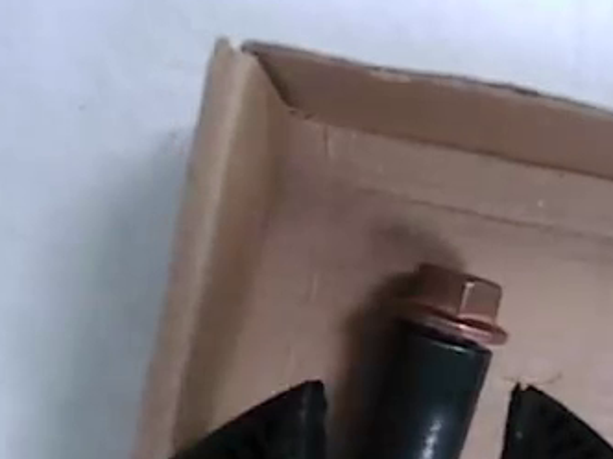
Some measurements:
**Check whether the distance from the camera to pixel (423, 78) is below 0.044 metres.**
nope

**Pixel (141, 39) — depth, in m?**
0.149 metres

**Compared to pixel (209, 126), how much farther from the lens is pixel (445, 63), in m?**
0.048 metres

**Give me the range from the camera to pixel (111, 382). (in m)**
0.151 metres

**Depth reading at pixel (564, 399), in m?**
0.147 metres

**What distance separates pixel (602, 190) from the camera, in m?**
0.145 metres

